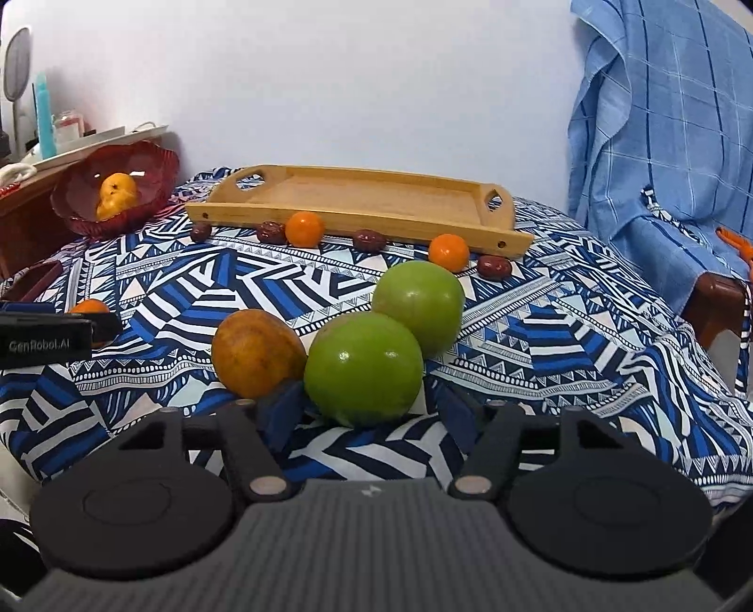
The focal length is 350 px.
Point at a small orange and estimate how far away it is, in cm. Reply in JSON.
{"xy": [304, 228], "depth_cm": 30.5}
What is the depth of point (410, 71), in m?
0.605
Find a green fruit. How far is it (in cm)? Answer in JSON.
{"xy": [364, 366], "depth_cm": 12.5}
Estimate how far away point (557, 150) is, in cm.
65.1
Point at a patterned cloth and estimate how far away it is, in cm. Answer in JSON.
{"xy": [573, 330], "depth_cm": 24.0}
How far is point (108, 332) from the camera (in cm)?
16.6
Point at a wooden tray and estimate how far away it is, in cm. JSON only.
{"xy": [346, 189], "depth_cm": 48.6}
